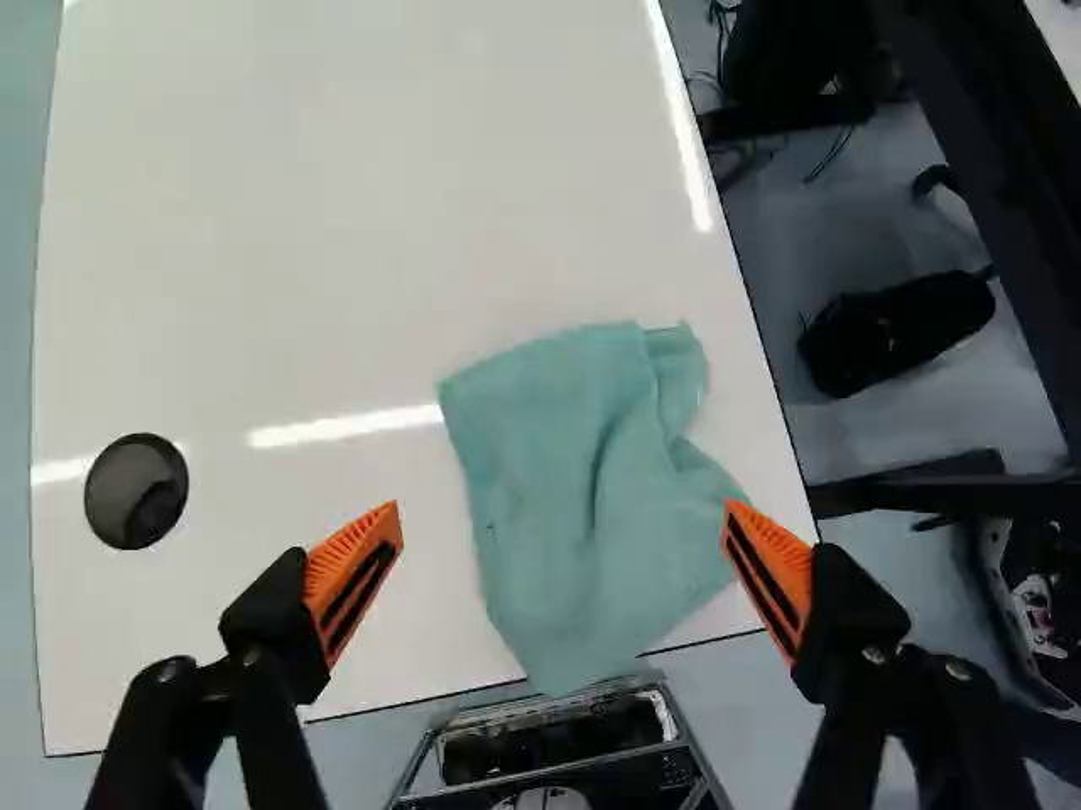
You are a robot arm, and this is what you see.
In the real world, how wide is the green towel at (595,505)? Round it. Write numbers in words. Eighteen centimetres
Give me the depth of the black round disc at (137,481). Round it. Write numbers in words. Thirty-one centimetres
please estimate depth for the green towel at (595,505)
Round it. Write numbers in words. Twenty-nine centimetres
